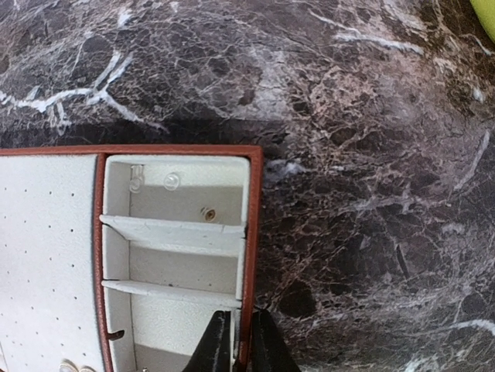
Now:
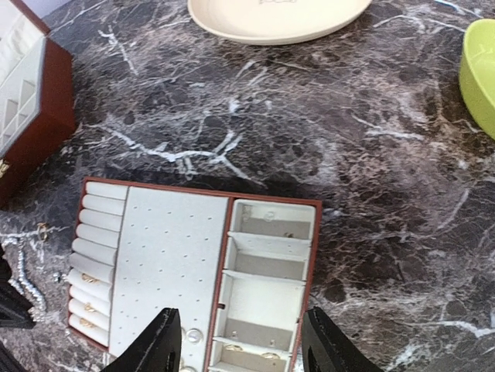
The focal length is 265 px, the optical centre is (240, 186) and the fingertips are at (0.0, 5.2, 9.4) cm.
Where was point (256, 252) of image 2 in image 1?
[156, 244]
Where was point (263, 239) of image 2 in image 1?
[156, 226]
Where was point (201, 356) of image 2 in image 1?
out of view
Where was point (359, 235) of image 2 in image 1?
[333, 206]
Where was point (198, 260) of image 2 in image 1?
[66, 266]
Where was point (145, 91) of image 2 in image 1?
[23, 27]
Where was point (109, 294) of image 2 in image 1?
out of view
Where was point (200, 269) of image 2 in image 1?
[71, 279]
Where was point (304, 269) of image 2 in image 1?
[238, 273]
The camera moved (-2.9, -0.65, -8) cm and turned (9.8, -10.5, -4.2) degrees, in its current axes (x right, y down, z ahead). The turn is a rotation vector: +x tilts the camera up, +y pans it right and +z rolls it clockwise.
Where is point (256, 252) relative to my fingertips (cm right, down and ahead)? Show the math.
Match in image 1: (156, 244)
Lens distortion: small
Corrected for the turn = (156, 244) rotated by (-9.8, 10.5, 4.2) degrees = (199, 286)
Shift in x = 199 - 256 = -57 px
Pixels from centre = 199 - 240 = -41 px
Depth = (focal length * move right - pixels from centre * move ahead) / shift = (265 * (-2.9) - (-41) * (-8)) / (-57) = (-768.5 - 328) / (-57) = -1096.5 / (-57) = 19.2 cm
Right of the camera = (x - centre x) * depth / focal length = (256 - 240) * 19.2 / 265 = 1.2 cm
Down from the camera = (y - centre y) * depth / focal length = (252 - 186) * 19.2 / 265 = 4.8 cm
Offset = (right, down, depth) - fingertips = (1.2, 4.8, 19.2) - (0.0, 5.2, 9.4) = (1.2, -0.4, 9.8) cm
Between the fingers? no
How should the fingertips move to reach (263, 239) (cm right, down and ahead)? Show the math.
Match in image 1: (156, 226)
Lens distortion: small
Corrected for the turn = (156, 226) rotated by (-9.8, 10.5, 4.2) degrees = (201, 267)
Shift in x = 201 - 263 = -62 px
Pixels from centre = 201 - 240 = -39 px
Depth = (focal length * move right - pixels from centre * move ahead) / shift = (265 * (-2.9) - (-39) * (-8)) / (-62) = (-768.5 - 312) / (-62) = -1080.5 / (-62) = 17.4 cm
Right of the camera = (x - centre x) * depth / focal length = (263 - 240) * 17.4 / 265 = 1.5 cm
Down from the camera = (y - centre y) * depth / focal length = (239 - 186) * 17.4 / 265 = 3.5 cm
Offset = (right, down, depth) - fingertips = (1.5, 3.5, 17.4) - (0.0, 5.2, 9.4) = (1.5, -1.7, 8.0) cm
Between the fingers? no
